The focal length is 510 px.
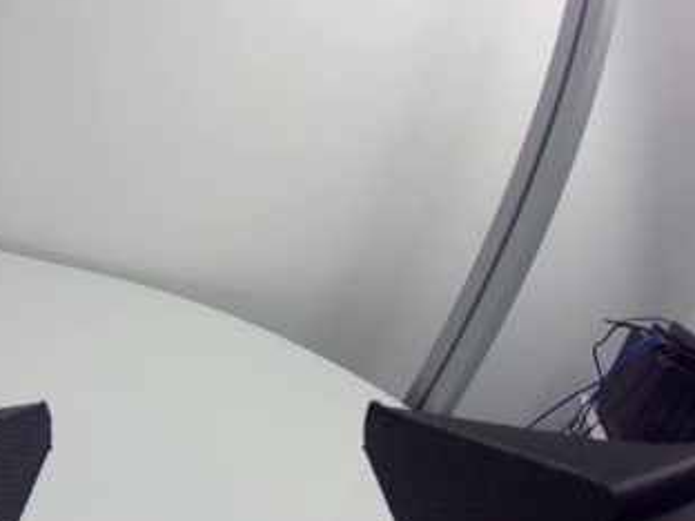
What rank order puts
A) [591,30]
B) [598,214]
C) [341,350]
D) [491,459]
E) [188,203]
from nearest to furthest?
[491,459] < [591,30] < [188,203] < [341,350] < [598,214]

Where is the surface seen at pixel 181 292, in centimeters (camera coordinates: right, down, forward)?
(-24.1, 4.7, 71.0)

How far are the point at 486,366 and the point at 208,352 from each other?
67.6 centimetres

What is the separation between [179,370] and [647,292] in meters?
1.288

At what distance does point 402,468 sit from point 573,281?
1.105 m

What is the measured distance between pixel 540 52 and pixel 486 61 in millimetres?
137

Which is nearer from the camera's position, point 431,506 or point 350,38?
point 431,506

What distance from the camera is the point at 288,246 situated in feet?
2.483

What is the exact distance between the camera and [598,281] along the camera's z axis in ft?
3.668

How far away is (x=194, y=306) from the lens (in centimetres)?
66.1

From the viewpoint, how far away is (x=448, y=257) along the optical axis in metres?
0.893

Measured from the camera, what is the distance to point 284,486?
1.296 ft

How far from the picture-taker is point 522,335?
1.054 m

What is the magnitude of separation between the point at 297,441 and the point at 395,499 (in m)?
0.400

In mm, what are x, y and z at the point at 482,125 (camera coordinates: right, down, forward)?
(238, -226, 828)

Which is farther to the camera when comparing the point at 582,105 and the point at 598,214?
the point at 598,214

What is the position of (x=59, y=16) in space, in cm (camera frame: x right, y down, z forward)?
(-34.0, -31.9, 51.0)

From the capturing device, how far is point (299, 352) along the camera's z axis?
2.184ft

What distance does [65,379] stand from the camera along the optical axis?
1.269ft

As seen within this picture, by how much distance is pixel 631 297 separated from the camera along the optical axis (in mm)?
1220

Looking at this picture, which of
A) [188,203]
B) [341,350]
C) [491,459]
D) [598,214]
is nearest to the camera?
[491,459]

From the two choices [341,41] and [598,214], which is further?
[598,214]

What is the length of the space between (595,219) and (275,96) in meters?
0.763
